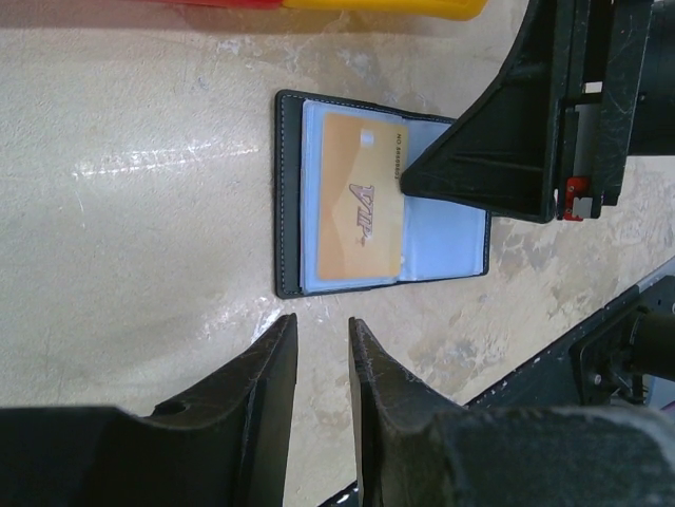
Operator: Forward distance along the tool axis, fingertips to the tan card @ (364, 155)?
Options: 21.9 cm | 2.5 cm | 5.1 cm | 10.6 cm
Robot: 10.6 cm
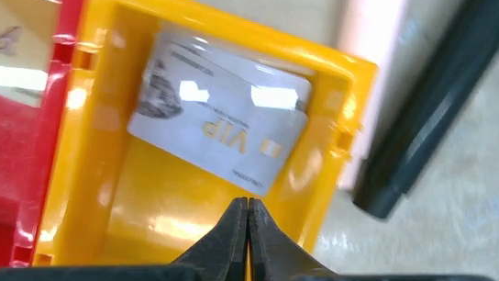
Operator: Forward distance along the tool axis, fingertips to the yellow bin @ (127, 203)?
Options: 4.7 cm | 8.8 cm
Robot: 4.7 cm
